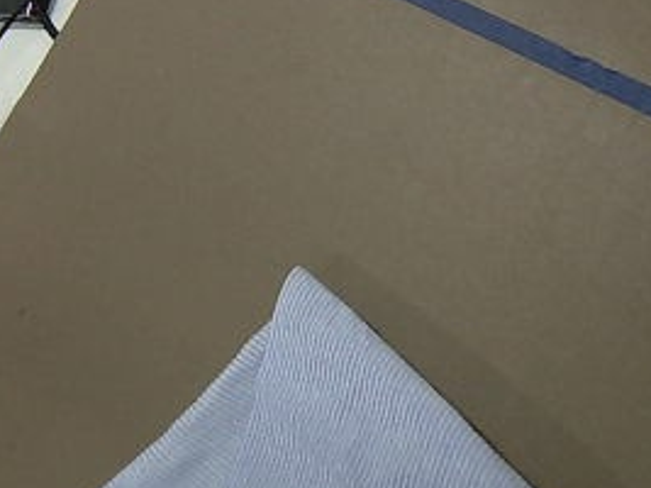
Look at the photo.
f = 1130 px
closest to cam between the surface at (359, 211) and the surface at (1, 30)? Answer: The surface at (359, 211).
closest to cam between the surface at (396, 469) and the surface at (310, 86)? Answer: The surface at (396, 469).
closest to cam between the surface at (566, 391) and the surface at (137, 406)? Answer: The surface at (566, 391).
